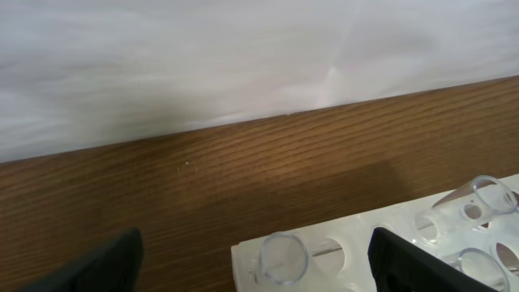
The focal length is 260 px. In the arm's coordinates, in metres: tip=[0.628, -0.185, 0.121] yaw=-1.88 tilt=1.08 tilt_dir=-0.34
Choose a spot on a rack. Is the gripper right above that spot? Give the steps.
Rack: at (363, 228)
Going straight down, the gripper lands at: (251, 264)
Gap right in the picture ≈ 0.058 m
Gap up in the picture ≈ 0.020 m
Picture right, in the arm's axes = (cos(yaw), sin(yaw)) = (cos(-1.88), sin(-1.88)) = (-0.304, -0.953)
Picture up, in the arm's axes = (-sin(yaw), cos(yaw)) = (0.953, -0.304)
Move = gap right · picture right + gap up · picture up = 0.058 · (-0.304, -0.953) + 0.020 · (0.953, -0.304) = (0.001, -0.061) m
New position = tip + move = (0.628, -0.185) + (0.001, -0.061) = (0.629, -0.246) m
Length of the move = √(0.001² + (-0.061)²) = 0.061 m
Lined up (within 0.02 m)? 0.061 ≥ 0.02, so no
